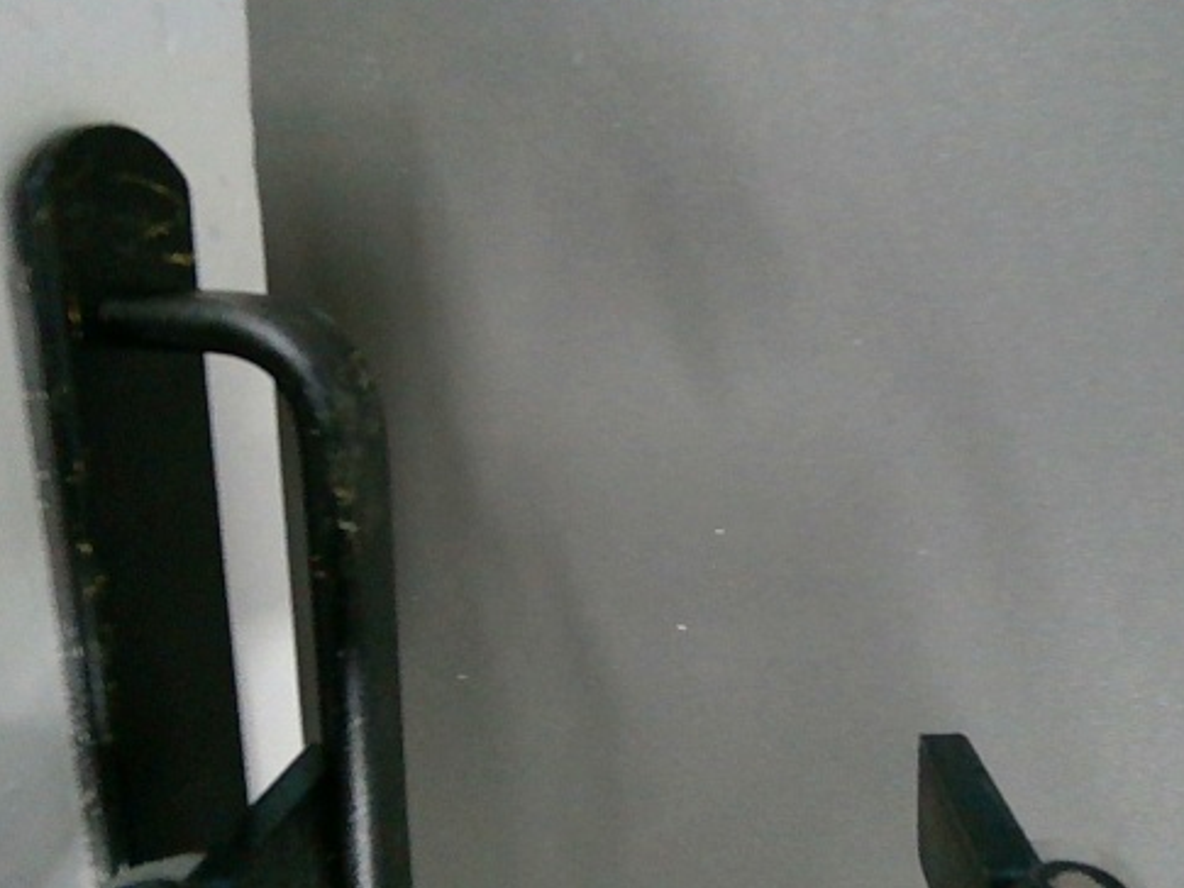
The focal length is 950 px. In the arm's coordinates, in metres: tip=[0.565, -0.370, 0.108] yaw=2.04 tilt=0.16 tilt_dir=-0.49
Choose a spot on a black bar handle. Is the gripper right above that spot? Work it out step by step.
Black bar handle: pixel (345, 628)
Where the gripper would land: (725, 578)
Error right in the picture ~ -0.033 m
Error up in the picture ~ 0.044 m (measured in the arm's xy plane; from this camera angle, the point appears below the landing spot)
Picture right, in the arm's axes = (cos(yaw), sin(yaw)) = (cos(2.04), sin(2.04)) = (-0.452, 0.892)
Picture up, in the arm's axes = (-sin(yaw), cos(yaw)) = (-0.892, -0.452)
Move = error right * picture right + error up * picture up = -0.033 * (-0.452, 0.892) + 0.044 * (-0.892, -0.452) = (-0.024, -0.049) m
Target = tip + move = (0.565, -0.370) + (-0.024, -0.049) = (0.541, -0.419) m
Distance to move = sqrt((-0.024)**2 + (-0.049)**2) = 0.055 m
Lined up (within 0.02 m)? 0.055 >= 0.02, so no
